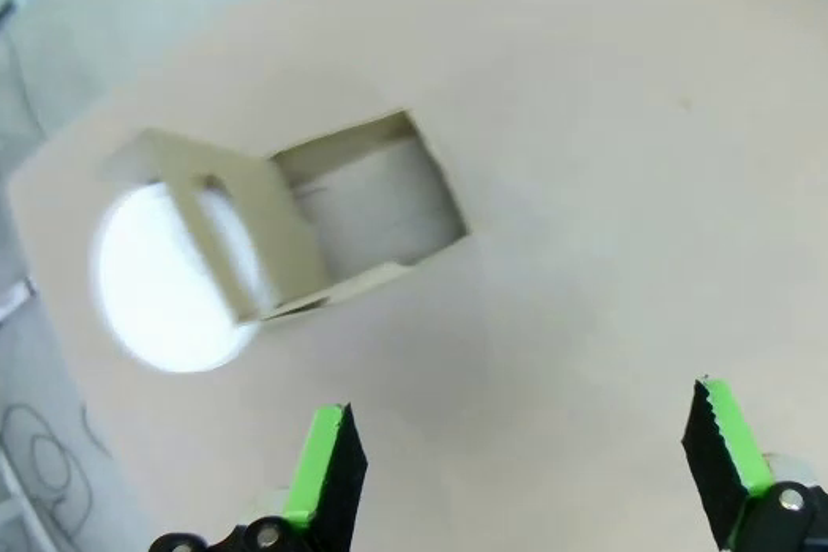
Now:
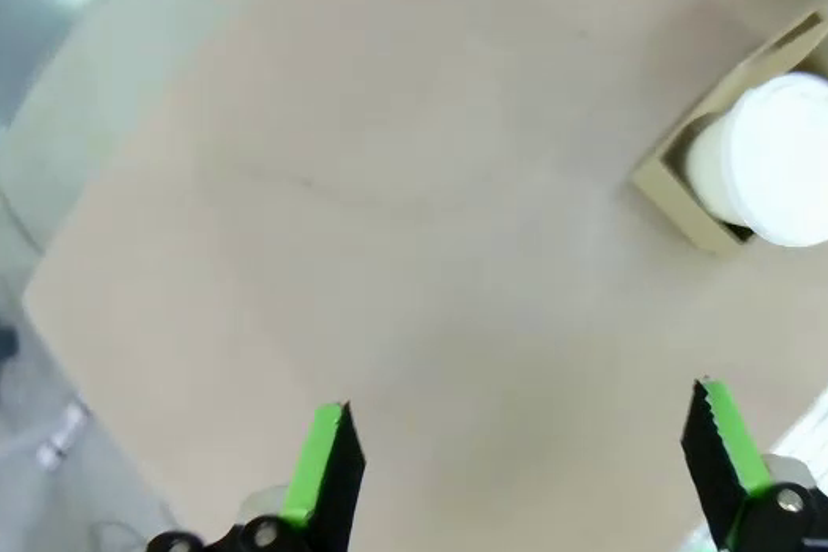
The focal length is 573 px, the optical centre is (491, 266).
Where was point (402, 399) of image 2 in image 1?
[389, 419]
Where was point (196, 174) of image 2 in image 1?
[235, 116]
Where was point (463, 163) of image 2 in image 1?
[527, 198]
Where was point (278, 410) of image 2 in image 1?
[254, 392]
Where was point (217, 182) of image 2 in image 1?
[256, 132]
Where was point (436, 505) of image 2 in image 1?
[392, 533]
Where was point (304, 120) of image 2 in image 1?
[371, 97]
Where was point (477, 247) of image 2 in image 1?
[515, 289]
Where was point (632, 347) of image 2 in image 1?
[637, 432]
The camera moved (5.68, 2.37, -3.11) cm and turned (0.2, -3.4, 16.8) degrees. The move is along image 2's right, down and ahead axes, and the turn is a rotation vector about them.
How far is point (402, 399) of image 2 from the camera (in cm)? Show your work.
In image 1: (389, 419)
Lens distortion: small
Without the rotation = (389, 419) rotated by (-0.2, 3.4, -16.8) degrees = (472, 438)
Parallax in x = 472 − 402 = 70 px
Pixels from centre = 472 − 491 = -19 px
Depth = (focal length × move right − pixels from centre × move ahead) ÷ parallax = (573 × 5.68 − (-19) × (-3.11)) ÷ 70 = (3254.64 − 59.09) ÷ 70 = 3195.55 ÷ 70 = 45.7 cm
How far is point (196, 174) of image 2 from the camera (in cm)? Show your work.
In image 1: (235, 116)
Lens distortion: too large to triangulate
Depth ≈ 45.4 cm
